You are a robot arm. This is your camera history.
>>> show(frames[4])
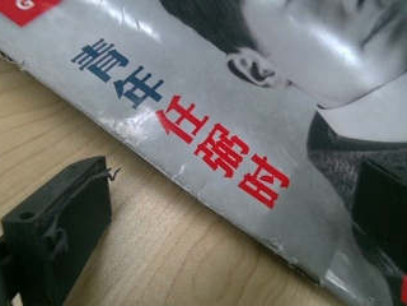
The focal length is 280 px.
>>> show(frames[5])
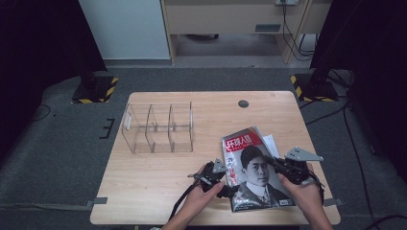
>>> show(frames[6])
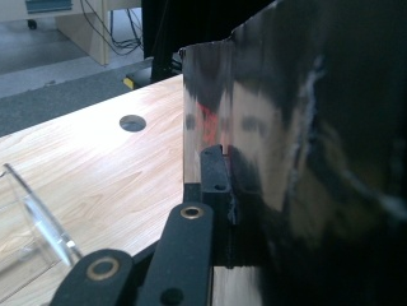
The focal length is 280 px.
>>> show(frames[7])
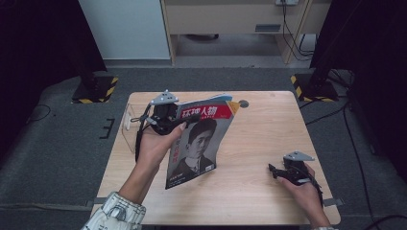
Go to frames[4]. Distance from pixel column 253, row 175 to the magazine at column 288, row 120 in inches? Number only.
1.2
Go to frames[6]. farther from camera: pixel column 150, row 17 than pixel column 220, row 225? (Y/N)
Y
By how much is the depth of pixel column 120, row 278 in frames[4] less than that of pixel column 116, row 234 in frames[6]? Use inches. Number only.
10.7
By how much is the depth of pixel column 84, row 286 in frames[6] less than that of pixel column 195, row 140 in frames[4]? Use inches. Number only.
2.1
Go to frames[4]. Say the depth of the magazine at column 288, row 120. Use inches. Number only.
4.3
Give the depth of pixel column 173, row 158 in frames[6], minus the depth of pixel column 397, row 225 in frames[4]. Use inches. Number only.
16.0
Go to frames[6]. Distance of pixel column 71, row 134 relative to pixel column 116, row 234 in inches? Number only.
8.1
